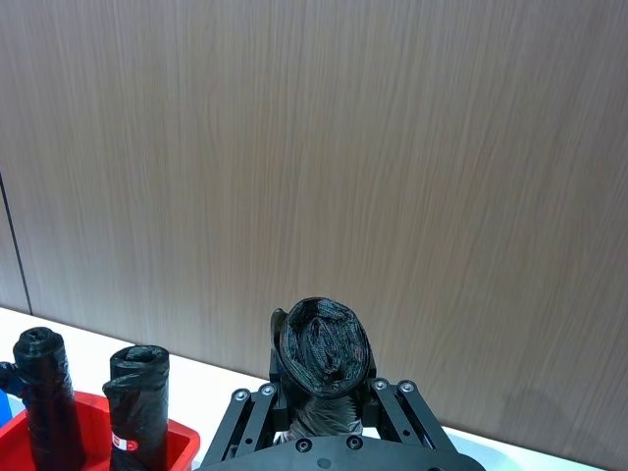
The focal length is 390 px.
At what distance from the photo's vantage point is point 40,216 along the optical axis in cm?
54.6

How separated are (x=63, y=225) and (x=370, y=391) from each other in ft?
1.82

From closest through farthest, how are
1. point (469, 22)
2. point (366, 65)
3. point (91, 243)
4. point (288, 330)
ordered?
point (288, 330) < point (469, 22) < point (366, 65) < point (91, 243)

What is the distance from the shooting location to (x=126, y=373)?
12.23 inches

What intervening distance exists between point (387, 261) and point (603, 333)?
0.760ft

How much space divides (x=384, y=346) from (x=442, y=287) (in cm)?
10.7

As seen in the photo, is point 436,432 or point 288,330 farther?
point 288,330

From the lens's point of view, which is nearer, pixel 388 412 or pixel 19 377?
pixel 388 412

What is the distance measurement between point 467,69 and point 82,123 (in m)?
0.44

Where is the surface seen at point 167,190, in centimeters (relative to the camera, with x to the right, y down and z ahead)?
(-17.9, -5.6, 47.6)

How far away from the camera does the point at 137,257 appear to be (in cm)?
52.6

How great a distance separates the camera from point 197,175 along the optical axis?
1.497 ft

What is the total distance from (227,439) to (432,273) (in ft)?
1.13

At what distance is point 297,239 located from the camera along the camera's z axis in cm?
45.1

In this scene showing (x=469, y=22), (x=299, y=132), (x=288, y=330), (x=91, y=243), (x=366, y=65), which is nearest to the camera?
(x=288, y=330)

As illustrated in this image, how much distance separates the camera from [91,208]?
1.696 ft

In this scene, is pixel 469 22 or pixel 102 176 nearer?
pixel 469 22

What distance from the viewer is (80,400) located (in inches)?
15.39

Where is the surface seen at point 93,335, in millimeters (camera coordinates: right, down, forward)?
(-340, 154, 597)

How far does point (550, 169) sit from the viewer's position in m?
0.35

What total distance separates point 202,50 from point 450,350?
432 millimetres

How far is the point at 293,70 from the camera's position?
385 millimetres

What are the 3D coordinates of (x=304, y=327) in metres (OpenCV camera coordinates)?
(-0.003, 0.033, 0.140)
